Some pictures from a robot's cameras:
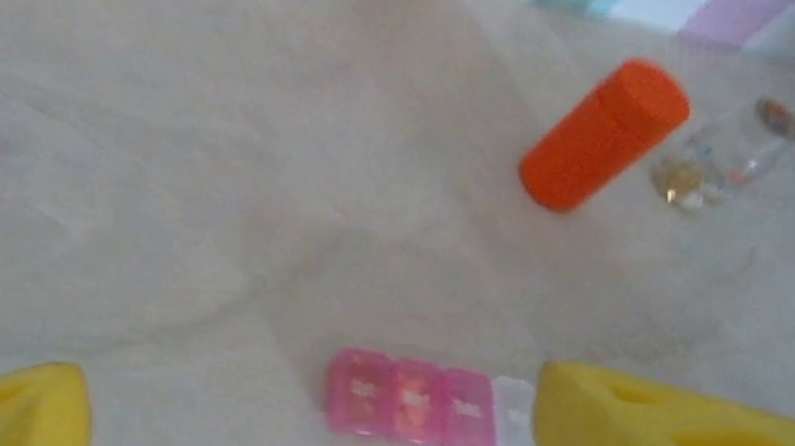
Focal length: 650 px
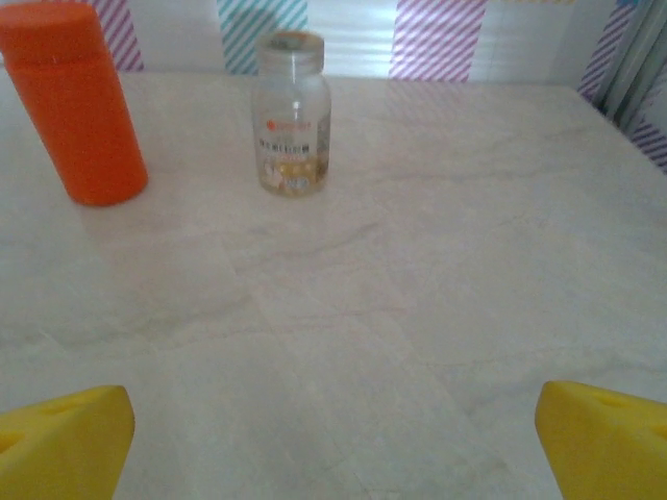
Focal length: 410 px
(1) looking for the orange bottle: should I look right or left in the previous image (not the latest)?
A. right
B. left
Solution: A
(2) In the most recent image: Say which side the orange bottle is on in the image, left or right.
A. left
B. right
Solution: A
